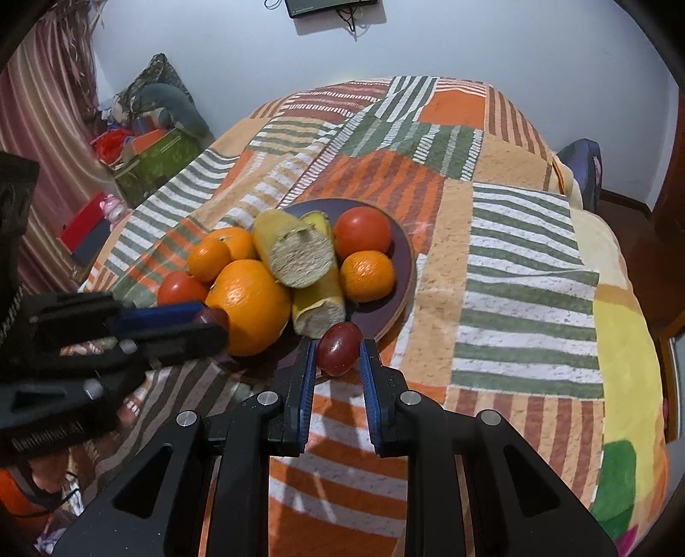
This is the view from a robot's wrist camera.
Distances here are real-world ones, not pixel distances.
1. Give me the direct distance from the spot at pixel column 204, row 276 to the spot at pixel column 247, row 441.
Estimated: 14.5 centimetres.
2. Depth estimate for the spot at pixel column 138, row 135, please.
It's about 98.7 centimetres away.
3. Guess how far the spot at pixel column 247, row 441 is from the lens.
Close to 5.9 centimetres.
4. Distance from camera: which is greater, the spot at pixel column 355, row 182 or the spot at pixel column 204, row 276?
The spot at pixel column 355, row 182 lies farther out.
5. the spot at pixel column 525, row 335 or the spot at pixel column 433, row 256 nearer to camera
The closer one is the spot at pixel column 525, row 335.
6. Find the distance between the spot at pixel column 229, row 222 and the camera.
27.9 centimetres.
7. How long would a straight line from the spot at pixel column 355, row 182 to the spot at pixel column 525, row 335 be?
About 24.8 centimetres, straight-line.
